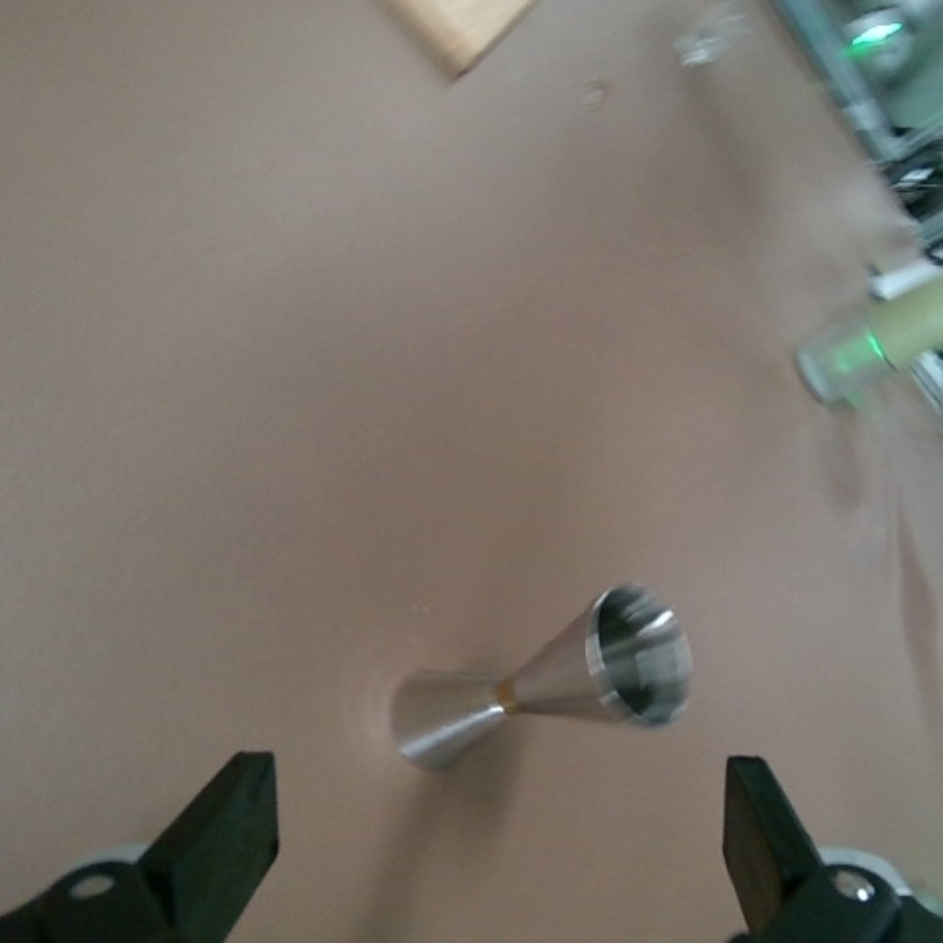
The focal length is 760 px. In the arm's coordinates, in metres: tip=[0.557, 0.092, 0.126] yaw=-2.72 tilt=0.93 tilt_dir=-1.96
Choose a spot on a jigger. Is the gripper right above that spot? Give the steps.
Jigger: at (617, 666)
Going straight down, the gripper lands at: (239, 813)
Gap right in the picture ≈ 0.083 m
Gap up in the picture ≈ 0.044 m
Picture right, in the arm's axes = (cos(yaw), sin(yaw)) = (cos(-2.72), sin(-2.72)) = (-0.912, -0.409)
Picture up, in the arm's axes = (-sin(yaw), cos(yaw)) = (0.409, -0.912)
Move = gap right * picture right + gap up * picture up = 0.083 * (-0.912, -0.409) + 0.044 * (0.409, -0.912) = (-0.058, -0.074) m
Goal = tip + move = (0.557, 0.092) + (-0.058, -0.074) = (0.499, 0.018) m
Length of the move = sqrt((-0.058)^2 + (-0.074)^2) = 0.094 m
Lined up (within 0.02 m)? 0.094 >= 0.02, so no
